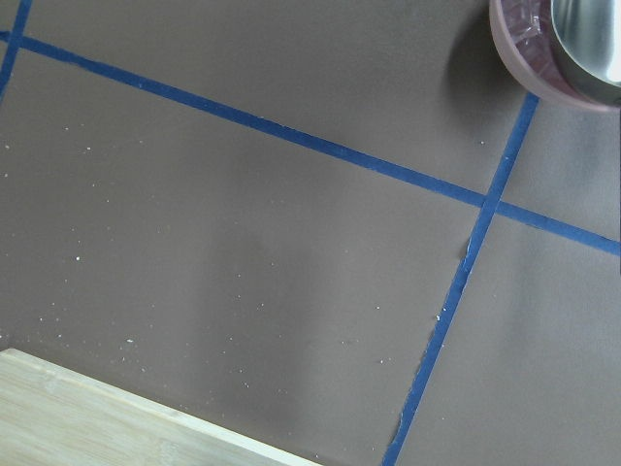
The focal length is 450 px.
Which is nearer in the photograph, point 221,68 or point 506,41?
point 506,41

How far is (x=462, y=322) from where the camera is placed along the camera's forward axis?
347 millimetres

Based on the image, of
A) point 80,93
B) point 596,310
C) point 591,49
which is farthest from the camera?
point 80,93

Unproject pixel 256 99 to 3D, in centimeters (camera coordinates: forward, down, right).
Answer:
(35.1, -10.3, -4.3)

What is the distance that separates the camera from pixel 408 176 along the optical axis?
34.3cm

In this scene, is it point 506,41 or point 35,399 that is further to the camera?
point 35,399

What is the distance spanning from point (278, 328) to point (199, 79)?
208 mm

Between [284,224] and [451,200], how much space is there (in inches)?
5.11

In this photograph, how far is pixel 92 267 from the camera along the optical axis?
37.0cm

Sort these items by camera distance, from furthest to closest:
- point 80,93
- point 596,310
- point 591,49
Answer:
point 80,93
point 596,310
point 591,49

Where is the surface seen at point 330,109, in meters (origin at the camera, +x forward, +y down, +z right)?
(0.346, -0.094, 0.014)

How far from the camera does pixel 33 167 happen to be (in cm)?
37.0

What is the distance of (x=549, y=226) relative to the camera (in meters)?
0.337

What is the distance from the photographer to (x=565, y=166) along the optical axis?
0.334 metres

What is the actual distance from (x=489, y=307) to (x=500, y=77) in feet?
0.569

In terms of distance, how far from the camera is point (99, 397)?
36.0cm

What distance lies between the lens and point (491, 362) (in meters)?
0.347

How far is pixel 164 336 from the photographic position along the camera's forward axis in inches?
14.48

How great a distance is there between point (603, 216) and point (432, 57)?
0.174 m

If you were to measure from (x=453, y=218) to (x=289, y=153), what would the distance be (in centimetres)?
13.6

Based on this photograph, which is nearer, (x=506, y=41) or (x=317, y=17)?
(x=506, y=41)

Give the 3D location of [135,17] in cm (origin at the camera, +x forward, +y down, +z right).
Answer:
(35.5, -17.0, -14.0)

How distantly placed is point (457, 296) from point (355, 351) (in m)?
0.090
